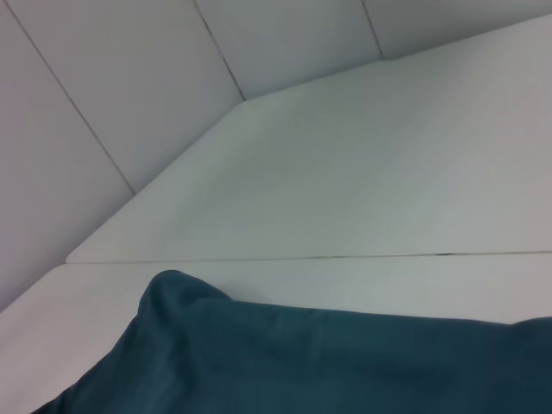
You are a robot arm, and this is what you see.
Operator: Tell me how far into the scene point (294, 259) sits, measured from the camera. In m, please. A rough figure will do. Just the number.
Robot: 0.56
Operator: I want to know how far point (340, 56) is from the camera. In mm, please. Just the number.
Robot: 1050
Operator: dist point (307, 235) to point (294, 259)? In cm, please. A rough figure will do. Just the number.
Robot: 4
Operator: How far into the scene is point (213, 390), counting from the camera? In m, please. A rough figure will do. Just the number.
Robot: 0.41
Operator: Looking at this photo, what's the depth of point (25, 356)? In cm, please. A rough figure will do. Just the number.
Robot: 67
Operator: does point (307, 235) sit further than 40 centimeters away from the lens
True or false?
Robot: true
